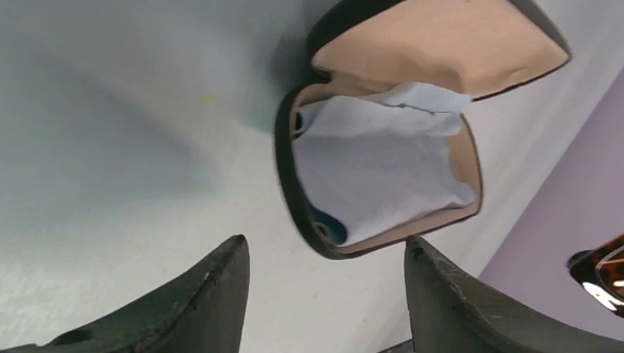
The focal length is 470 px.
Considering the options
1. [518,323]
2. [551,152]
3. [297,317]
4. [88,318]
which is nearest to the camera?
[518,323]

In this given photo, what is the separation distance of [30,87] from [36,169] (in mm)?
21

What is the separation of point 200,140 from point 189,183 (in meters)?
0.01

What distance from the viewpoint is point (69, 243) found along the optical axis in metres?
0.13

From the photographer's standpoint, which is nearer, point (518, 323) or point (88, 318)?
point (518, 323)

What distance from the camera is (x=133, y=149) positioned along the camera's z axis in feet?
0.42

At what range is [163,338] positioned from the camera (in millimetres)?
74

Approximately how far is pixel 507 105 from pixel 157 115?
29.4 cm

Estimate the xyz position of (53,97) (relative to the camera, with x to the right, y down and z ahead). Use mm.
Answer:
(-57, -18, 107)

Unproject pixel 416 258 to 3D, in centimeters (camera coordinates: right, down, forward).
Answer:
(2.8, 2.2, 12.3)

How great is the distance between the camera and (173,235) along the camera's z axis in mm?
159

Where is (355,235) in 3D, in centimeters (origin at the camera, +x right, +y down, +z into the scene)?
(1.5, 2.0, 16.0)

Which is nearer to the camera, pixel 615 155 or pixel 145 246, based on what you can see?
pixel 145 246

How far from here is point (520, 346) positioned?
64 millimetres

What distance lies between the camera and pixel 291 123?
149mm

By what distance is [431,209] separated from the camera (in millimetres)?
209

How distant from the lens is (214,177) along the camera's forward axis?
15.9 centimetres

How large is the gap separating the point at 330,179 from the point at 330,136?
18mm

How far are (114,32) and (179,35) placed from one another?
17 mm

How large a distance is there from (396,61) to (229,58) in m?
0.07

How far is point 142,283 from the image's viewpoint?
0.16 meters

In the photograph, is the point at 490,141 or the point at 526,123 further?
the point at 526,123

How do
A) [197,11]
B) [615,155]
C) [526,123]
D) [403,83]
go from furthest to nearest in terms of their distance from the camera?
1. [615,155]
2. [526,123]
3. [403,83]
4. [197,11]
